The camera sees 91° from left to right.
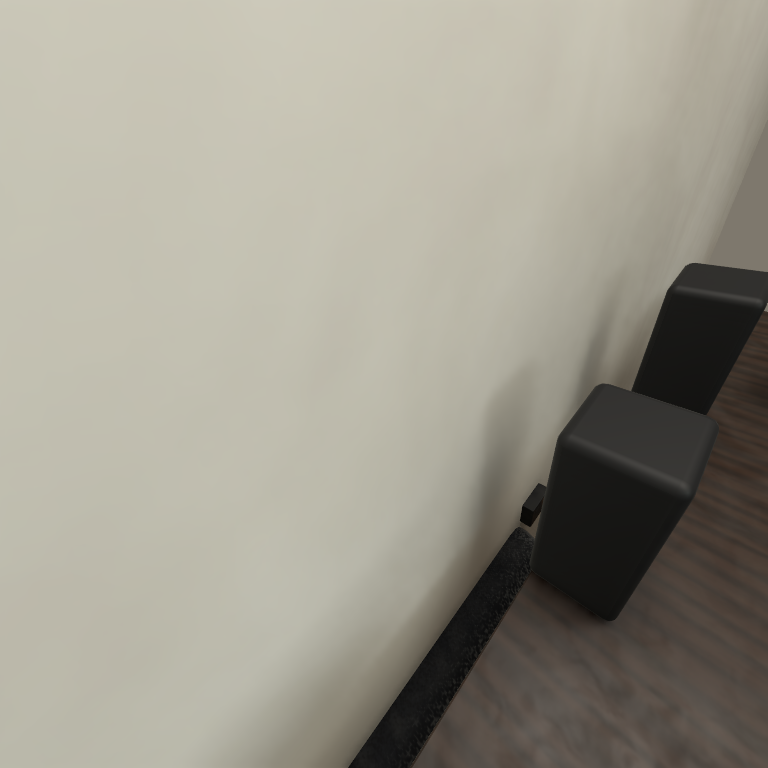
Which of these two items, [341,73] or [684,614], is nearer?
[341,73]

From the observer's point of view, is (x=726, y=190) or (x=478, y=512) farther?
(x=726, y=190)

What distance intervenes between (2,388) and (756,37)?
3.764 ft

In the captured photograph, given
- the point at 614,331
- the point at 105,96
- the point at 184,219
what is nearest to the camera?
the point at 105,96

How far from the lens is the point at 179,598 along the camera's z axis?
0.17m

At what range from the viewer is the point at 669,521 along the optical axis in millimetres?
258

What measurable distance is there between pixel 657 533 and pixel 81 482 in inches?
13.43

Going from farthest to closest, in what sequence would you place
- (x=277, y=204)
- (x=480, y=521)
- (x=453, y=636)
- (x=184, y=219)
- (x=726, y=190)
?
(x=726, y=190)
(x=453, y=636)
(x=480, y=521)
(x=277, y=204)
(x=184, y=219)

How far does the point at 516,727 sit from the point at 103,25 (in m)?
0.49

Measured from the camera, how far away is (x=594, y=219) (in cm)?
39.9

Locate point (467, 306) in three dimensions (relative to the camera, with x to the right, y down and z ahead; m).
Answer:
(0.061, -0.056, 0.272)

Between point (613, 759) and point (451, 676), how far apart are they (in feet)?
0.83

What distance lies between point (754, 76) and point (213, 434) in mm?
1273

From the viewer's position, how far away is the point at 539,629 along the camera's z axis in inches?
14.81

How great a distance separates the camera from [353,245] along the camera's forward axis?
176 mm

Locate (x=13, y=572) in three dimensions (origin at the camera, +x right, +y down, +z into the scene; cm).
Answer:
(-12.1, 6.2, 12.2)

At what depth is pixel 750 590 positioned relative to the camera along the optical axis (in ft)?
1.24

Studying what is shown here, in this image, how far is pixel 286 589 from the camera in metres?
0.23

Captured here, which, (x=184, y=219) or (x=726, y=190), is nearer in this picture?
(x=184, y=219)

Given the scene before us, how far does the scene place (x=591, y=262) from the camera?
44.3cm

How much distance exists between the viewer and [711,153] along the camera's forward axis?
0.75 m

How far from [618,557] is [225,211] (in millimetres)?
368

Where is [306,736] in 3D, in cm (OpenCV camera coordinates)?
(-6.9, 31.5, 33.3)
